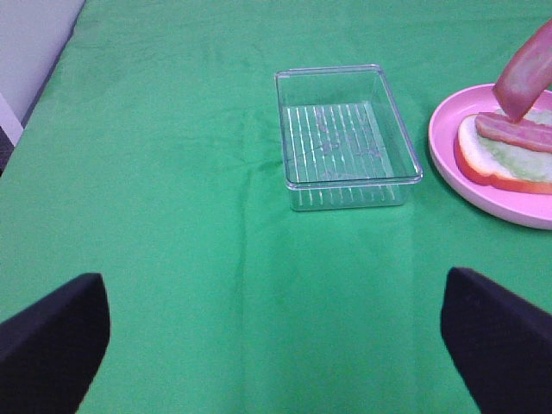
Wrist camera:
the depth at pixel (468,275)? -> 11.1 centimetres
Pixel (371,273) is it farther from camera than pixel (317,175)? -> no
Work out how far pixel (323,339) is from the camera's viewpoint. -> 36.1 centimetres
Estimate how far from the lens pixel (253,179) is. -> 47.9 centimetres
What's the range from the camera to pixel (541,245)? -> 41.7 centimetres
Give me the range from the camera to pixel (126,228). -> 44.0 centimetres
